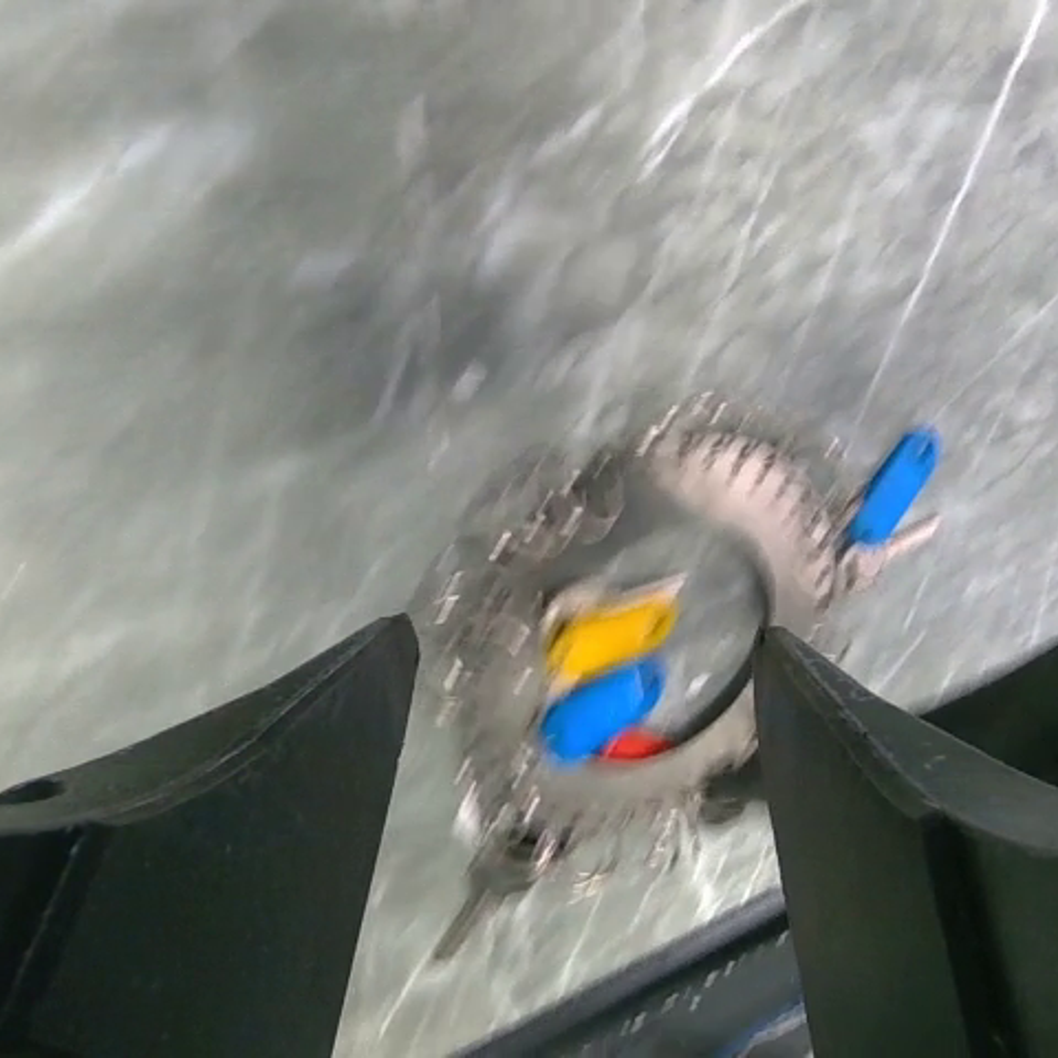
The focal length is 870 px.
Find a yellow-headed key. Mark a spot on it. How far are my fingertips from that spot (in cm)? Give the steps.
Where the fingertips would meet: at (579, 637), depth: about 14.9 cm
Yellow-headed key: at (613, 633), depth: about 26.4 cm
Ahead = object depth - fingertip depth = 26.4 - 14.9 = 11.5 cm
Right of the fingertips: about 0.6 cm
Down from the fingertips: about 1.2 cm
Distance = sqrt(ahead^2 + right^2 + down^2) = sqrt(11.5^2 + 0.6^2 + 1.2^2) = 11.6 cm
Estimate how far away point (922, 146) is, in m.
0.253
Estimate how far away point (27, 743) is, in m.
0.190
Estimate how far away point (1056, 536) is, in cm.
38.7
